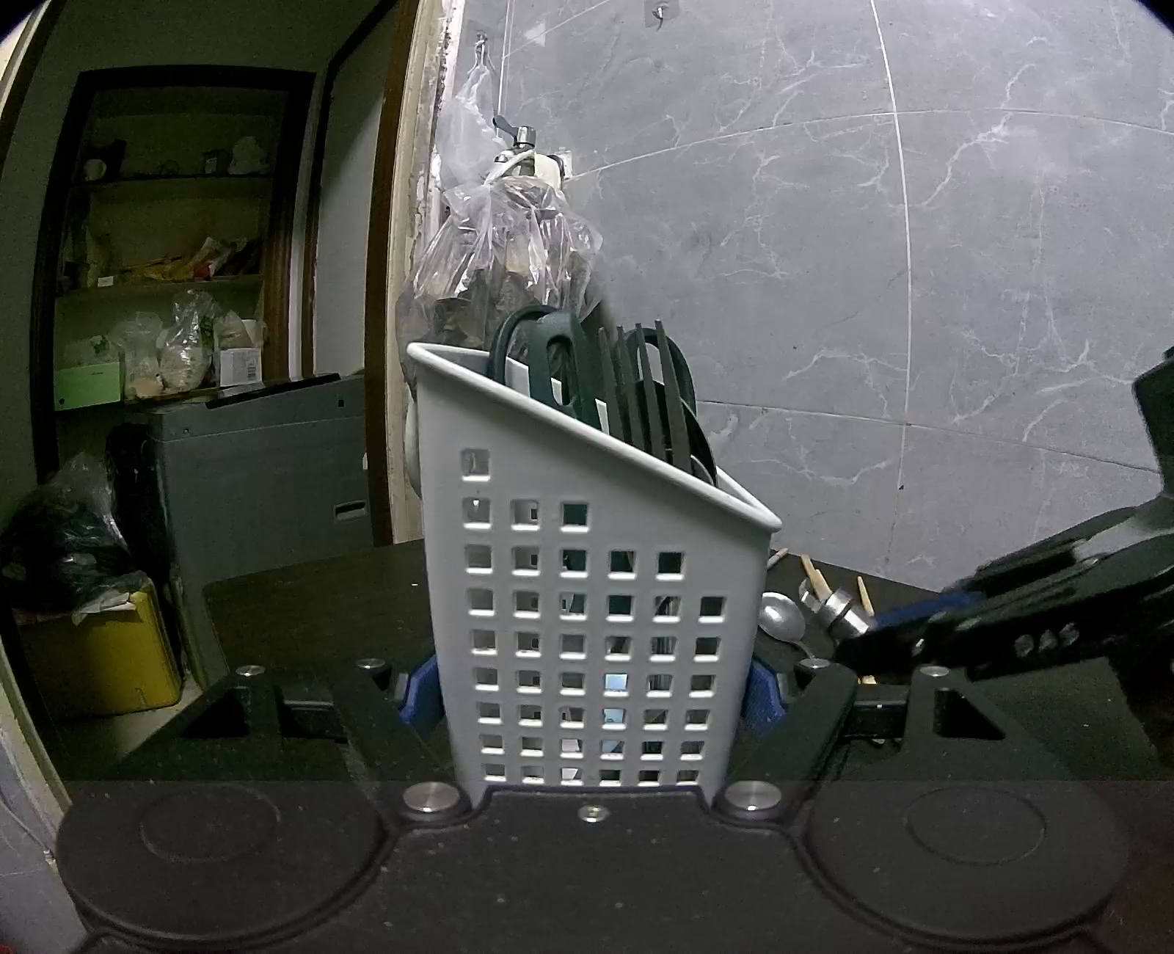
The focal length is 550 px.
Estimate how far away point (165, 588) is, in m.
1.01
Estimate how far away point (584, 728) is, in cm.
11.5
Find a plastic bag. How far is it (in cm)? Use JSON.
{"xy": [511, 246], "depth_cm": 50.3}
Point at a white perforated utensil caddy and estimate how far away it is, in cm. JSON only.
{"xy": [596, 581], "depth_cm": 10.6}
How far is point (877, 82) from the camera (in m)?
0.35
